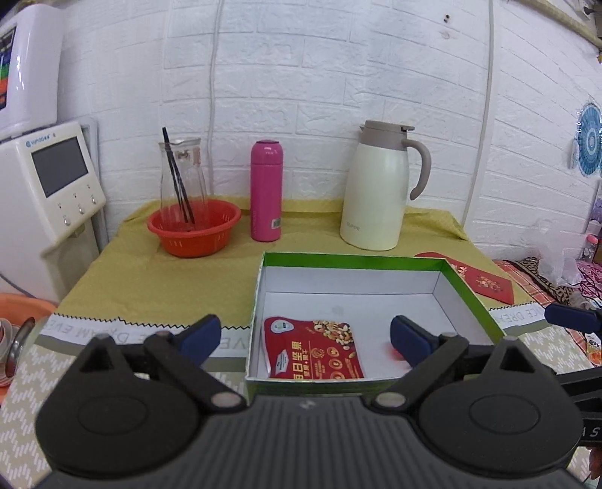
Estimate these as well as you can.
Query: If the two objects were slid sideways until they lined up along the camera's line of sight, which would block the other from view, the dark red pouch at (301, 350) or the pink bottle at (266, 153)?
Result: the dark red pouch
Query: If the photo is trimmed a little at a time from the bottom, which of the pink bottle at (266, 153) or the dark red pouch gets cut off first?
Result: the dark red pouch
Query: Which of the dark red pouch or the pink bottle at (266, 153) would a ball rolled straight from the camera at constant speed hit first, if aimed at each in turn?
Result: the dark red pouch
